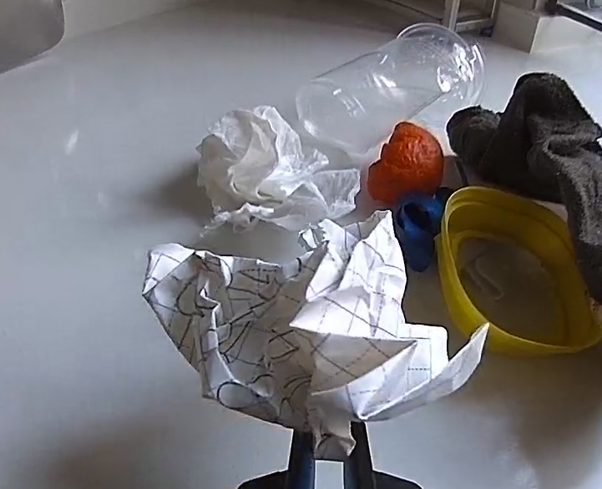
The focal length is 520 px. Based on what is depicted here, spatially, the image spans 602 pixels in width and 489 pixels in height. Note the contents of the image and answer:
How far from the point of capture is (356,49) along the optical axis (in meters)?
0.40

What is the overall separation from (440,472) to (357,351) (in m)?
0.07

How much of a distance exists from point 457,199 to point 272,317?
0.12 metres

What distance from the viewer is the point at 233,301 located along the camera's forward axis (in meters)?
0.11

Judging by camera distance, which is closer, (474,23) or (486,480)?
(486,480)

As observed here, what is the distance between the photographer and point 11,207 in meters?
0.24

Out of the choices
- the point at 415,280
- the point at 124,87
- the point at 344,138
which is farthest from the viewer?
the point at 124,87

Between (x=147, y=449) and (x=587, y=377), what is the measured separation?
6.50 inches

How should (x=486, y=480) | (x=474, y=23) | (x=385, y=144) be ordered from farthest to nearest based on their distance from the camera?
(x=474, y=23)
(x=385, y=144)
(x=486, y=480)

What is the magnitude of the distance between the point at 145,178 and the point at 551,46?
0.43 m

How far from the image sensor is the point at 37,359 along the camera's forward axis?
173 millimetres

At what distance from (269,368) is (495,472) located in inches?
3.73

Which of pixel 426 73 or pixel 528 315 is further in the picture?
pixel 426 73

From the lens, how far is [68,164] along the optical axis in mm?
269

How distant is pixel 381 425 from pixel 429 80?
178mm

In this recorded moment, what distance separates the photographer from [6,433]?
0.489 ft

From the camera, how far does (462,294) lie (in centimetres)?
16.8

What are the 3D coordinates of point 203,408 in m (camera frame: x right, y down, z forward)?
(-0.033, 0.054, 0.162)

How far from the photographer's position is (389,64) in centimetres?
25.5

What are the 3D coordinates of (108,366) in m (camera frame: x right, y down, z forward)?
(-0.070, 0.043, 0.173)

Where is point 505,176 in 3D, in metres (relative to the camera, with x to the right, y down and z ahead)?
(0.090, -0.032, 0.214)

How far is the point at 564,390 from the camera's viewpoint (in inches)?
6.65
